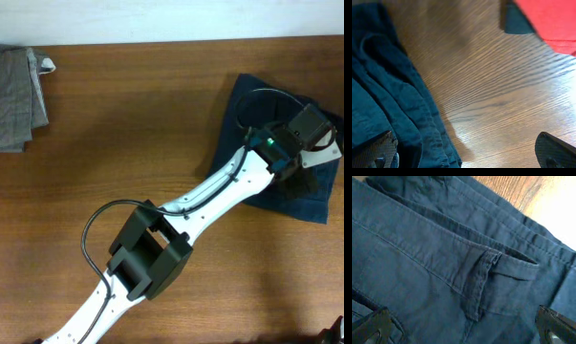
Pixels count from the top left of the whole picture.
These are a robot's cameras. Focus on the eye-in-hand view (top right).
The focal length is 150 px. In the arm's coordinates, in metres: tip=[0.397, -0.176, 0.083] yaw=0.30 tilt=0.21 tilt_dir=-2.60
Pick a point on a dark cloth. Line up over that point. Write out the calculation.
Dark cloth: at (518, 21)
Going straight down, the gripper lands at: (482, 78)
Error right in the image ≈ 0.029 m
Error up in the image ≈ 0.062 m
Image right, in the arm's axes = (cos(yaw), sin(yaw)) = (cos(0.30), sin(0.30)) = (0.955, 0.296)
Image up, in the arm's axes = (-sin(yaw), cos(yaw)) = (-0.296, 0.955)
Move = error right × image right + error up × image up = 0.029 × (0.955, 0.296) + 0.062 × (-0.296, 0.955) = (0.009, 0.068) m
New position = tip + move = (0.397, -0.176) + (0.009, 0.068) = (0.406, -0.108) m
Distance to move = √(0.009² + 0.068²) = 0.069 m
Lined up before the move (within 0.02 m)? 0.069 ≥ 0.02, so no
